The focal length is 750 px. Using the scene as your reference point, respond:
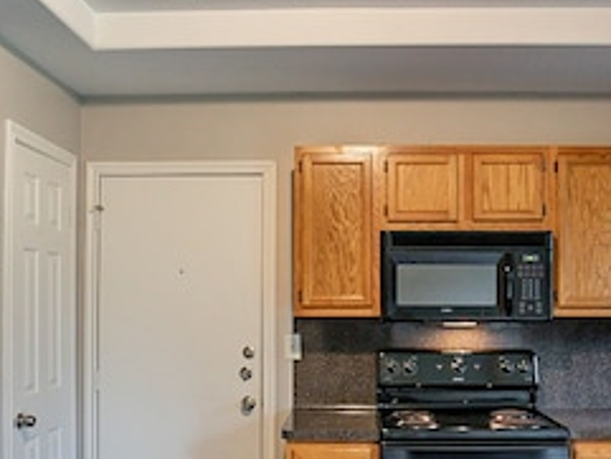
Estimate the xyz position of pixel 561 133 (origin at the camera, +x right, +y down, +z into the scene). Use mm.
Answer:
(1235, -451, 3607)

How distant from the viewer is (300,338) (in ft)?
11.7

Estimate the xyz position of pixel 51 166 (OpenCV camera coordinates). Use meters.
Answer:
(-1.09, -0.26, 3.34)

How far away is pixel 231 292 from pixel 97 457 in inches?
40.2

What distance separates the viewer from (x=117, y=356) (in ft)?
11.8

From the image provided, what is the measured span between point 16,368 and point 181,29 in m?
1.47

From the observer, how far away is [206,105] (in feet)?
12.1

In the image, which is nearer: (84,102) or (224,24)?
(224,24)

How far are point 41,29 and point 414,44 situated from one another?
1383 millimetres

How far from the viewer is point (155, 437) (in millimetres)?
3550

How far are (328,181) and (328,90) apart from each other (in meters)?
0.52

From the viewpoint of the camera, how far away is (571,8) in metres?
2.94

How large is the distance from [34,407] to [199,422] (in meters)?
0.79

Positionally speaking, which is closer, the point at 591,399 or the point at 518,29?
the point at 518,29

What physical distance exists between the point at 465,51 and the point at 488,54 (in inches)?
4.0

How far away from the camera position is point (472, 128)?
3.62 meters

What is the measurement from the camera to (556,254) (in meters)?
3.26

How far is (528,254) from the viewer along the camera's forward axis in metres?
3.22

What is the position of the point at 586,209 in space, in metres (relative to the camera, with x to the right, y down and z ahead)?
(1.24, -0.08, 3.27)

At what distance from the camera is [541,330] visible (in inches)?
138
